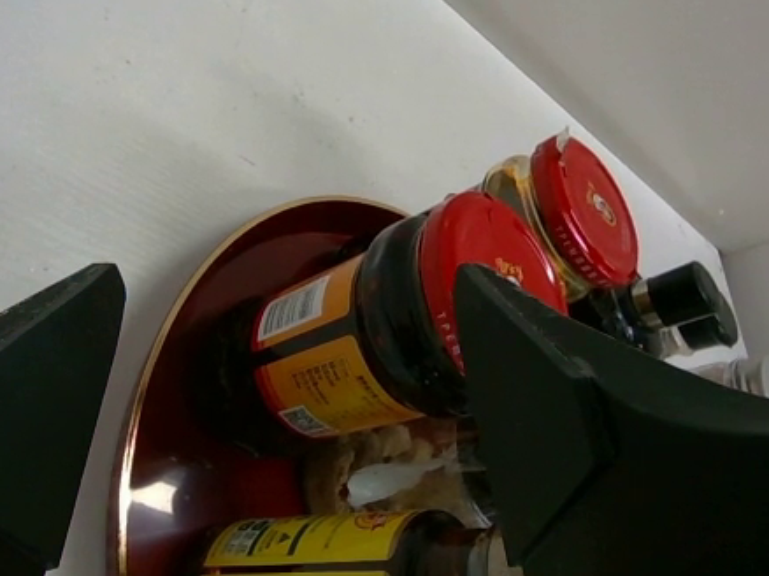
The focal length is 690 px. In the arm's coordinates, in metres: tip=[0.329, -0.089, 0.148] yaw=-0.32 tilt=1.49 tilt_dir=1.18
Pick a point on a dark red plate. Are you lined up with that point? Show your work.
Dark red plate: pixel (148, 475)
Going straight down, the gripper lands at: (29, 414)
Gap right in the image ~ 0.043 m
Gap up in the image ~ -0.015 m
Image right, in the arm's axes = (cos(yaw), sin(yaw)) = (cos(-0.32), sin(-0.32)) = (0.949, -0.315)
Image up, in the arm's axes = (-sin(yaw), cos(yaw)) = (0.315, 0.949)
Move = gap right * image right + gap up * image up = 0.043 * (0.949, -0.315) + (-0.015) * (0.315, 0.949) = (0.036, -0.028) m
Goal = tip + move = (0.329, -0.089) + (0.036, -0.028) = (0.365, -0.117) m
Length of the move = sqrt(0.036**2 + (-0.028)**2) = 0.046 m
Lined up (within 0.02 m)? 0.046 >= 0.02, so no
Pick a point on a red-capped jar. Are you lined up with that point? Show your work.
Red-capped jar: pixel (381, 316)
Going straight down, the gripper lands at: (29, 414)
Gap right in the image ~ 0.056 m
Gap up in the image ~ 0.015 m
Image right, in the arm's axes = (cos(yaw), sin(yaw)) = (cos(-0.32), sin(-0.32)) = (0.949, -0.315)
Image up, in the arm's axes = (-sin(yaw), cos(yaw)) = (0.315, 0.949)
Move = gap right * image right + gap up * image up = 0.056 * (0.949, -0.315) + 0.015 * (0.315, 0.949) = (0.058, -0.003) m
Goal = tip + move = (0.329, -0.089) + (0.058, -0.003) = (0.387, -0.092) m
Length of the move = sqrt(0.058**2 + (-0.003)**2) = 0.058 m
Lined up (within 0.02 m)? 0.058 >= 0.02, so no
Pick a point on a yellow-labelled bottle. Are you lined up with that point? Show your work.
Yellow-labelled bottle: pixel (301, 562)
Going straight down, the gripper lands at: (29, 414)
Gap right in the image ~ 0.067 m
Gap up in the image ~ -0.045 m
Image right, in the arm's axes = (cos(yaw), sin(yaw)) = (cos(-0.32), sin(-0.32)) = (0.949, -0.315)
Image up, in the arm's axes = (-sin(yaw), cos(yaw)) = (0.315, 0.949)
Move = gap right * image right + gap up * image up = 0.067 * (0.949, -0.315) + (-0.045) * (0.315, 0.949) = (0.049, -0.064) m
Goal = tip + move = (0.329, -0.089) + (0.049, -0.064) = (0.378, -0.153) m
Length of the move = sqrt(0.049**2 + (-0.064)**2) = 0.081 m
Lined up (within 0.02 m)? 0.081 >= 0.02, so no
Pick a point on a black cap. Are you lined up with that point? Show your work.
Black cap: pixel (687, 295)
Going straight down, the gripper lands at: (29, 414)
Gap right in the image ~ 0.225 m
Gap up in the image ~ 0.064 m
Image right, in the arm's axes = (cos(yaw), sin(yaw)) = (cos(-0.32), sin(-0.32)) = (0.949, -0.315)
Image up, in the arm's axes = (-sin(yaw), cos(yaw)) = (0.315, 0.949)
Move = gap right * image right + gap up * image up = 0.225 * (0.949, -0.315) + 0.064 * (0.315, 0.949) = (0.234, -0.010) m
Goal = tip + move = (0.329, -0.089) + (0.234, -0.010) = (0.563, -0.099) m
Length of the move = sqrt(0.234**2 + (-0.010)**2) = 0.234 m
Lined up (within 0.02 m)? 0.234 >= 0.02, so no
